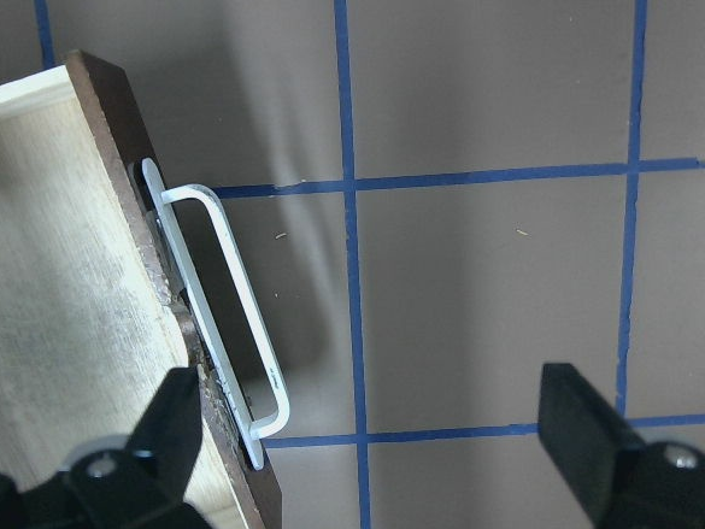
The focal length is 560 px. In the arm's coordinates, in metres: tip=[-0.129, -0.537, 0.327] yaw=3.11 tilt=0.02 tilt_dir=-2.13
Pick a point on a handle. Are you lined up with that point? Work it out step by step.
Handle: pixel (245, 295)
Spot straight below the gripper: (346, 214)
Gap right in the image ≈ -0.064 m
Gap up in the image ≈ -0.027 m
Image right, in the arm's axes = (cos(yaw), sin(yaw)) = (cos(3.11), sin(3.11)) = (-1.000, 0.032)
Image up, in the arm's axes = (-sin(yaw), cos(yaw)) = (-0.032, -1.000)
Move = gap right × image right + gap up × image up = -0.064 × (-1.000, 0.032) + (-0.027) × (-0.032, -1.000) = (0.065, 0.025) m
Goal = tip + move = (-0.129, -0.537) + (0.065, 0.025) = (-0.064, -0.512) m
Length of the move = √(0.065² + 0.025²) = 0.070 m
Lined up (within 0.02 m)? 0.070 ≥ 0.02, so no
